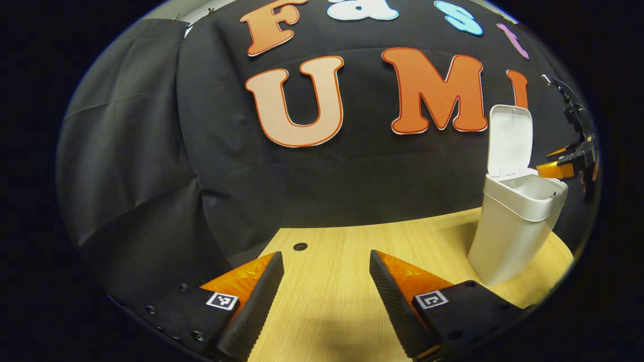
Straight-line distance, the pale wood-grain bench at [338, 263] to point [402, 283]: 0.465 m.
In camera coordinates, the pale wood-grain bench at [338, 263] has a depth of 0.505 m.
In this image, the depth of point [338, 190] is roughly 0.612 m.
